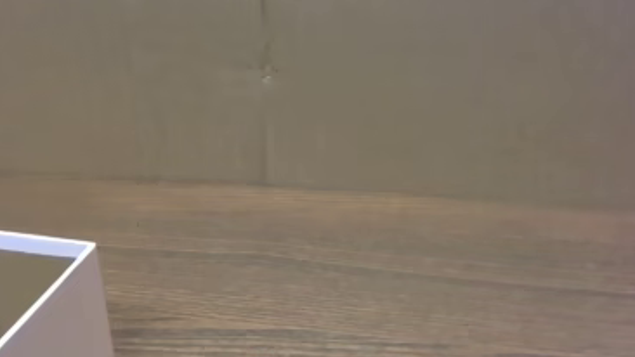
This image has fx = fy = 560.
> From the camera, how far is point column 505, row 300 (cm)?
It's 45.2 centimeters away.
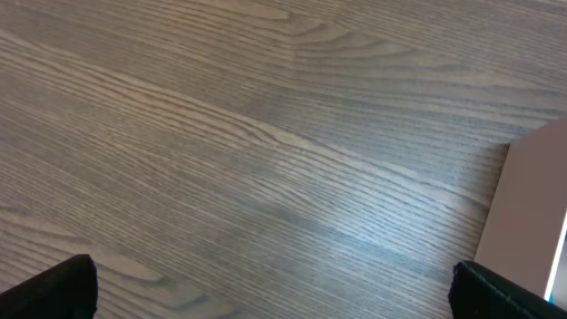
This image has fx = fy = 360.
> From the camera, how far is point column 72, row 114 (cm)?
It's 36.1 centimeters away.
